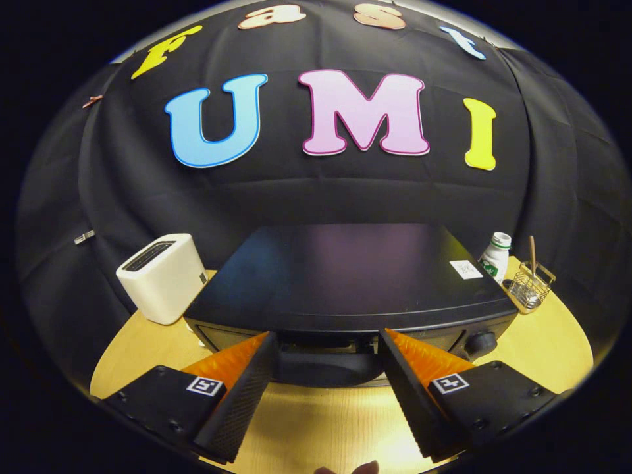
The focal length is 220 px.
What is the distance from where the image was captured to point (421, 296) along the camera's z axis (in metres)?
0.171

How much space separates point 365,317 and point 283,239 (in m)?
0.179

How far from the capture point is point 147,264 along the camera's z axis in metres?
0.327

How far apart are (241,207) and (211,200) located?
0.101 m

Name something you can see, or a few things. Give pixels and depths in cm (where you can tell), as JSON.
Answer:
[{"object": "wire basket", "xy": [529, 286]}, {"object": "table", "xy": [312, 421]}, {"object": "dark door handle", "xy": [325, 365]}, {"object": "control knob", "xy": [481, 342], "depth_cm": 13.6}, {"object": "white toaster", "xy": [162, 278], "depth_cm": 35.1}, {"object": "toaster oven", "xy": [351, 276], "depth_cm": 20.8}]

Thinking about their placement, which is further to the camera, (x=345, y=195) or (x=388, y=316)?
(x=345, y=195)

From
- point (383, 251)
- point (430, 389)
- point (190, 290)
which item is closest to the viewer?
point (430, 389)

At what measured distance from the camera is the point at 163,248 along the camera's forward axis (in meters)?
0.398

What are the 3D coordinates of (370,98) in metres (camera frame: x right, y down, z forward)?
(0.141, -0.442, 0.463)

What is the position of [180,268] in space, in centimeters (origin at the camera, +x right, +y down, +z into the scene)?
(-30.4, 7.6, 41.1)

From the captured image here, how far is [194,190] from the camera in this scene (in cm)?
57.1

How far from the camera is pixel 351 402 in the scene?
0.208m

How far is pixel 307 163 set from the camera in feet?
1.822

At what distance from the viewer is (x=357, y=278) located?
20.5cm

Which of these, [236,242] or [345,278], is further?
[236,242]

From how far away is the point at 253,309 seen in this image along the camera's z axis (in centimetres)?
17.2

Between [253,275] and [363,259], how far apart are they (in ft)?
0.406

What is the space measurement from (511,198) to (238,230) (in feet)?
3.378
